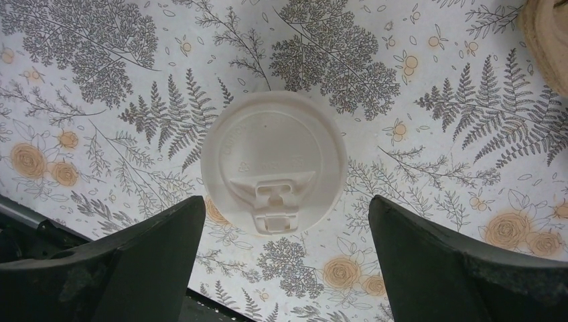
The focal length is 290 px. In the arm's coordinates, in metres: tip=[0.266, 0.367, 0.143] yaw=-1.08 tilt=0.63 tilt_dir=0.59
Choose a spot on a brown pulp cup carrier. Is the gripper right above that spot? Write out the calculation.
Brown pulp cup carrier: at (543, 17)
Going straight down, the gripper lands at: (288, 187)
Gap right in the picture ~ 0.165 m
Gap up in the picture ~ 0.100 m
Picture right, in the arm's axes = (cos(yaw), sin(yaw)) = (cos(-1.08), sin(-1.08)) = (0.471, -0.882)
Picture up, in the arm's axes = (-sin(yaw), cos(yaw)) = (0.882, 0.471)
Move = gap right * picture right + gap up * picture up = 0.165 * (0.471, -0.882) + 0.100 * (0.882, 0.471) = (0.166, -0.098) m
Goal = tip + move = (0.266, 0.367) + (0.166, -0.098) = (0.432, 0.269) m
Length of the move = sqrt(0.166**2 + (-0.098)**2) = 0.193 m
Lined up (within 0.02 m)? 0.193 >= 0.02, so no
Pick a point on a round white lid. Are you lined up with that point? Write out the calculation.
Round white lid: at (274, 154)
Going straight down, the gripper lands at: (288, 187)
Gap right in the picture ~ -0.008 m
Gap up in the picture ~ 0.019 m
Picture right, in the arm's axes = (cos(yaw), sin(yaw)) = (cos(-1.08), sin(-1.08)) = (0.471, -0.882)
Picture up, in the arm's axes = (-sin(yaw), cos(yaw)) = (0.882, 0.471)
Move = gap right * picture right + gap up * picture up = -0.008 * (0.471, -0.882) + 0.019 * (0.882, 0.471) = (0.013, 0.016) m
Goal = tip + move = (0.266, 0.367) + (0.013, 0.016) = (0.279, 0.383) m
Length of the move = sqrt(0.013**2 + 0.016**2) = 0.021 m
Lined up (within 0.02 m)? 0.021 >= 0.02, so no
